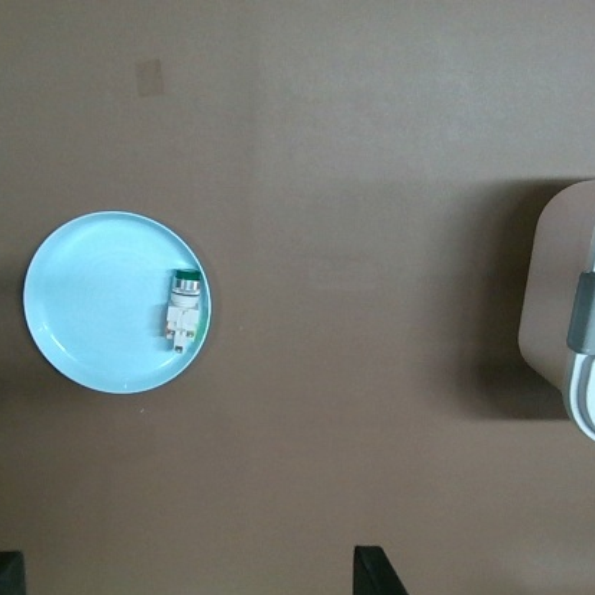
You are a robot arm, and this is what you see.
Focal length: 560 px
Could you estimate how far the plate @ (x=91, y=309) is from the fingertips of the gripper?
[a] 0.44 m
[b] 0.20 m
a
